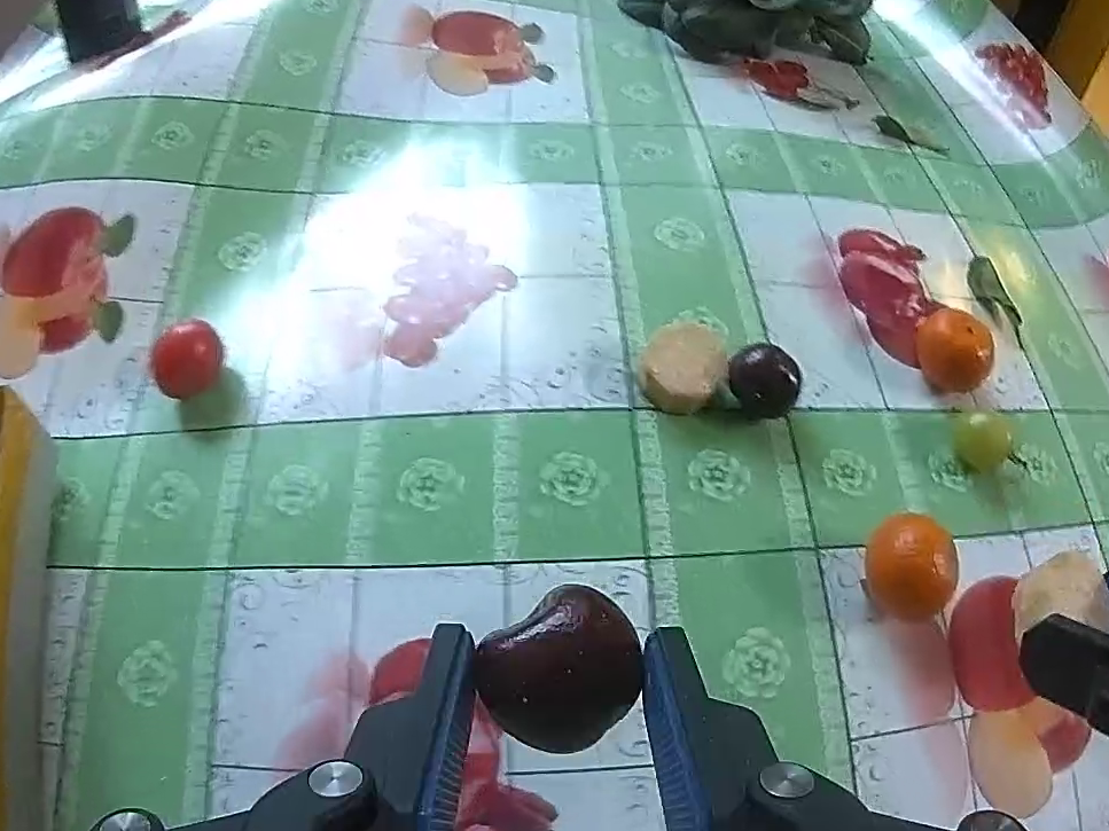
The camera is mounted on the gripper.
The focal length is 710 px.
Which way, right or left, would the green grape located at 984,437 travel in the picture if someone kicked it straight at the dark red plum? Left.
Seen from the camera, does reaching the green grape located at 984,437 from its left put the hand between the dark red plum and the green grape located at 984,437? Yes.
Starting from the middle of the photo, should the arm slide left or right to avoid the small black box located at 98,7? Right.
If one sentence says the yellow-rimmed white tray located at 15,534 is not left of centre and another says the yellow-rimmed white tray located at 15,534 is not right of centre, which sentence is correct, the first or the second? The second.
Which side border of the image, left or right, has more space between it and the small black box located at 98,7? Right.
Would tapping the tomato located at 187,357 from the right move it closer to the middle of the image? No.
